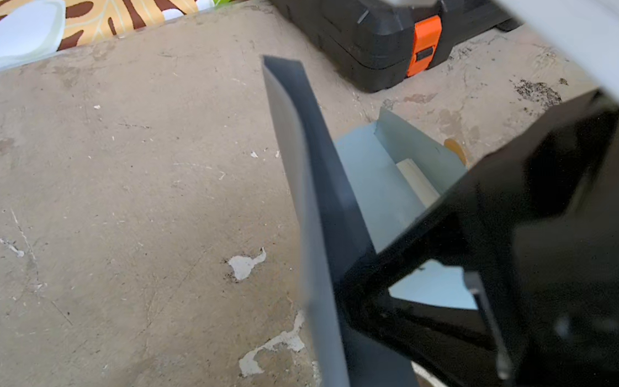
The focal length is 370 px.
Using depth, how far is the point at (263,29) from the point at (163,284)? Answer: Looks like 33.0 cm.
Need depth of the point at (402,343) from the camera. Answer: Its depth is about 11.1 cm.
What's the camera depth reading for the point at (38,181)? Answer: 35.2 cm from the camera.
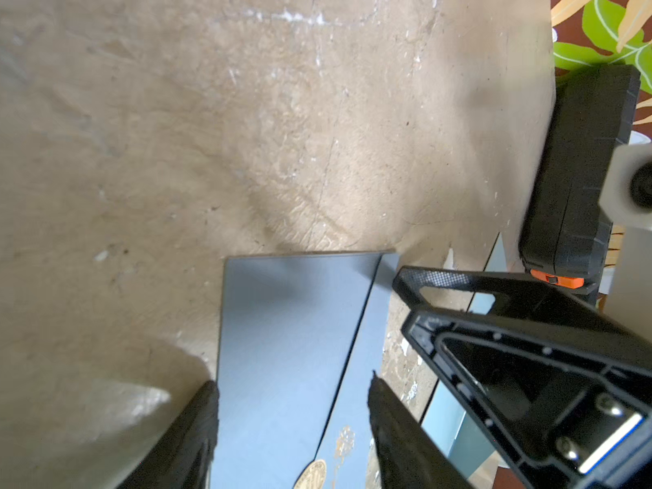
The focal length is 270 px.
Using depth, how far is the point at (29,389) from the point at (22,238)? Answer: Looks like 3.4 cm.
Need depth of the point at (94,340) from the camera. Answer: Its depth is about 6.6 cm.
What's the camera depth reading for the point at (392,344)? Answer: 18.6 cm from the camera.
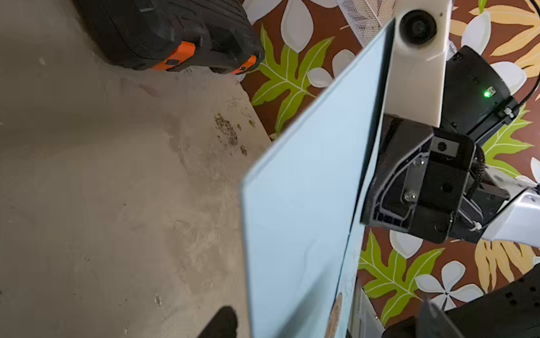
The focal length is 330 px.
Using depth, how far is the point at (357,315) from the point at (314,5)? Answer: Looks like 62.9 cm.
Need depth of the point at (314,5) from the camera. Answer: Its depth is about 70.4 cm.
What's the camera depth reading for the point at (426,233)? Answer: 20.8 cm from the camera.
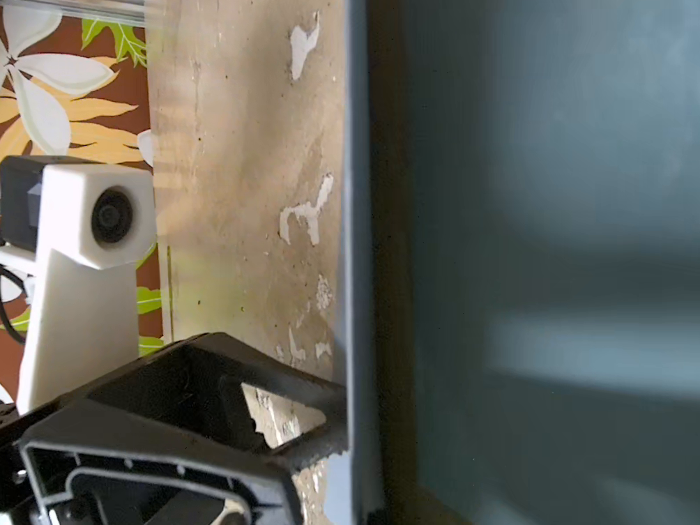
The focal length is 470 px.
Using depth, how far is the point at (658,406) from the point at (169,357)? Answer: Looks like 15.9 cm.
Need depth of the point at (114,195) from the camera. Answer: Its depth is about 15.9 cm.
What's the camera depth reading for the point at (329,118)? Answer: 18.0 cm from the camera.
